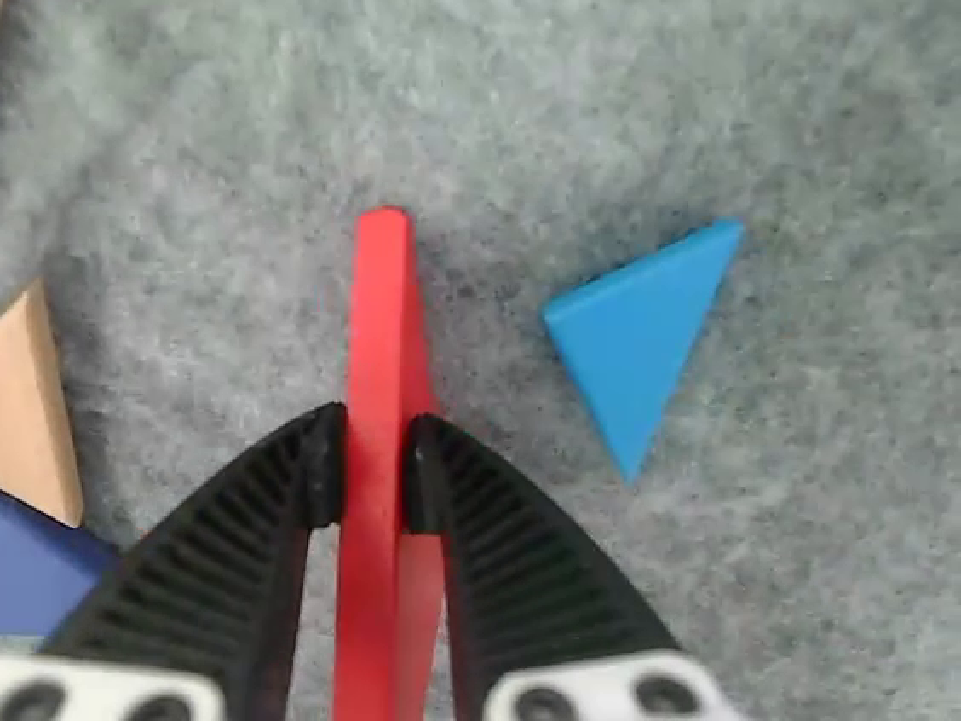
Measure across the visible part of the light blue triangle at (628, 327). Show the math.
Real span ~ 2.4 cm
Edges: (557, 297), (688, 353)
Apparent span = sqrt((688 - 557)**2 + (353 - 297)**2) = 142 px
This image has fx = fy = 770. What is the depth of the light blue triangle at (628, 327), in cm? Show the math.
Depth = focal length * real span / apparent span = 770 * 2.4 / 142 = 13.0 cm
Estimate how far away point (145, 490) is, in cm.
14.6
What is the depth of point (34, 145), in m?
0.121
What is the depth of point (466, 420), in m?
0.142
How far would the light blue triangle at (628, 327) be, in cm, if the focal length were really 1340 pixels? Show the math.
Depth = focal length * real span / apparent span = 1340 * 2.4 / 142 = 22.6 cm
